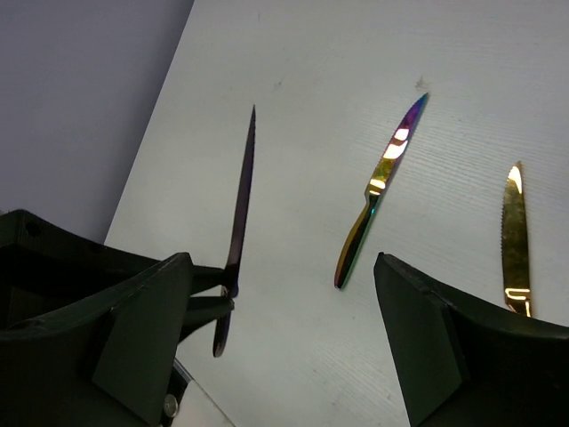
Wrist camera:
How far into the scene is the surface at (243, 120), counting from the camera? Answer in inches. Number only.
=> 19.8
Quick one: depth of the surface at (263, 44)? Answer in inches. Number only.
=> 19.9
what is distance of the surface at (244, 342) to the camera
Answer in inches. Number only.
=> 16.9
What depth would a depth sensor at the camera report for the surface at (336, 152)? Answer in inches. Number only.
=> 15.8
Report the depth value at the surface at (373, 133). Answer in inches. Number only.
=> 14.8
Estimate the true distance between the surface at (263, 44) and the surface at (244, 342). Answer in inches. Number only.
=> 16.2
